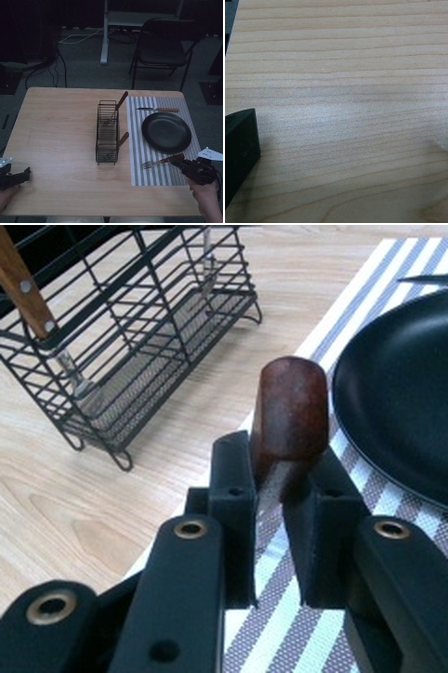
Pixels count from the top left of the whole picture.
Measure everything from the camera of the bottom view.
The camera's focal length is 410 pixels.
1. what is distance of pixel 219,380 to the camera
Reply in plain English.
Pixel 219,380 is at a depth of 36.0cm.
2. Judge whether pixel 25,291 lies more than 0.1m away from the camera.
yes
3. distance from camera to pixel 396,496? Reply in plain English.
Relative to the camera, pixel 396,496 sits at a depth of 23.7cm.
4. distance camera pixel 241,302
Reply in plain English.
Along the camera's viewing axis, pixel 241,302 is 42.8cm out.
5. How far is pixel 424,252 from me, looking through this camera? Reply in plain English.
Pixel 424,252 has a depth from the camera of 40.2cm.
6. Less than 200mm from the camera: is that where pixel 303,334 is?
no
